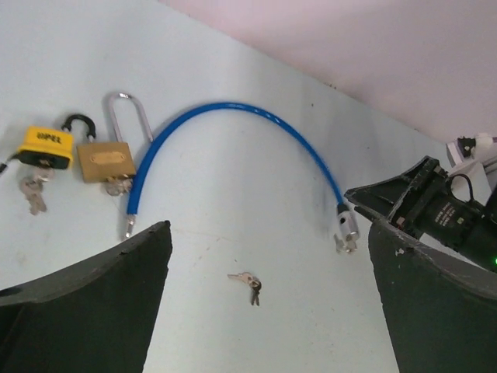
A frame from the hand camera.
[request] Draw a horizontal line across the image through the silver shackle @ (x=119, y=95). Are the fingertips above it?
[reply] No.
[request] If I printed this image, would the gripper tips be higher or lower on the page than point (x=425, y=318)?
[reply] Higher.
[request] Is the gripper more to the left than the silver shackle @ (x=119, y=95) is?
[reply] No.
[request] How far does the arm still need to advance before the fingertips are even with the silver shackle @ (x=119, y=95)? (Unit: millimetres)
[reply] 303 millimeters.
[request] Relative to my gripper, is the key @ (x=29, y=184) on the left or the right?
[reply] Left.
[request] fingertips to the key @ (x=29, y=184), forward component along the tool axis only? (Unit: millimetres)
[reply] 147 millimeters.
